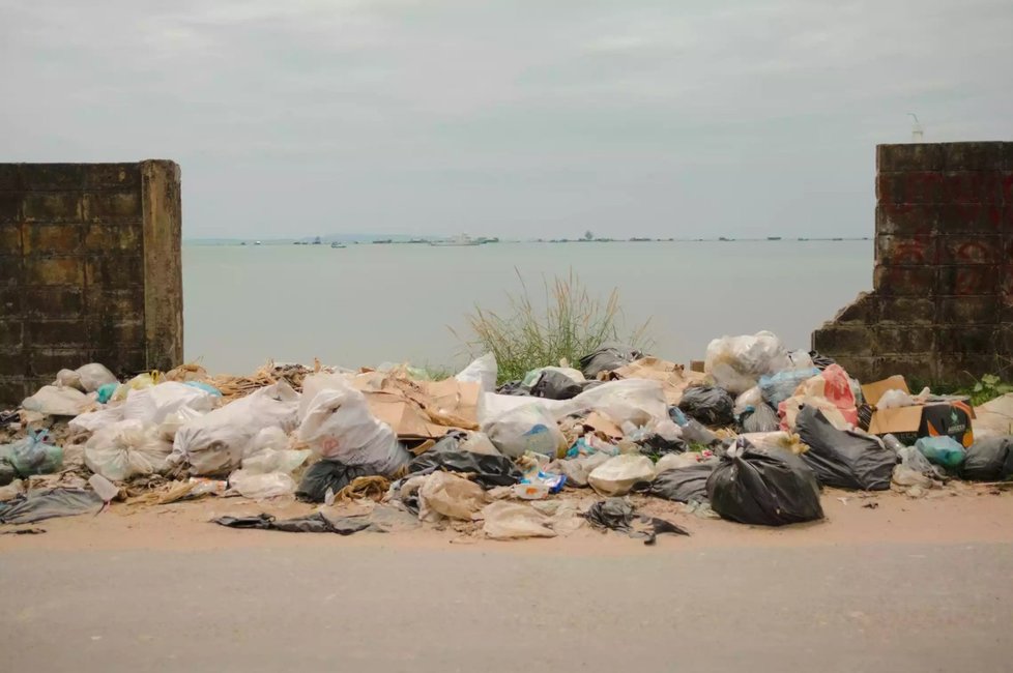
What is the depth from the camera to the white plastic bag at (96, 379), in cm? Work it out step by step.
Opposite edges: (79, 383), (110, 370)
Physical size across the line of sight: about 25.9 cm
Apparent size = sqrt((110 - 79)^2 + (383 - 370)^2) = 34 px
Focal length: about 1020 px
Depth = focal length * physical size / apparent size = 1020 * 25.9 / 34 = 777.0 cm
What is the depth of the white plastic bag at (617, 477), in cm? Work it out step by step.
Opposite edges: (592, 488), (650, 458)
Physical size across the line of sight: about 36.1 cm
Apparent size = sqrt((650 - 592)^2 + (488 - 458)^2) = 65 px
Depth = focal length * physical size / apparent size = 1020 * 36.1 / 65 = 566.5 cm
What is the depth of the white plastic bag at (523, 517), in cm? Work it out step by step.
Opposite edges: (483, 534), (556, 532)
Physical size across the line of sight: about 36.0 cm
Apparent size = sqrt((556 - 483)^2 + (534 - 532)^2) = 73 px
Depth = focal length * physical size / apparent size = 1020 * 36.0 / 73 = 503.0 cm
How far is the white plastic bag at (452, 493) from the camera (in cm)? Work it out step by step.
Opposite edges: (421, 484), (482, 508)
Physical size across the line of sight: about 33.7 cm
Apparent size = sqrt((482 - 421)^2 + (508 - 484)^2) = 66 px
Depth = focal length * physical size / apparent size = 1020 * 33.7 / 66 = 520.8 cm
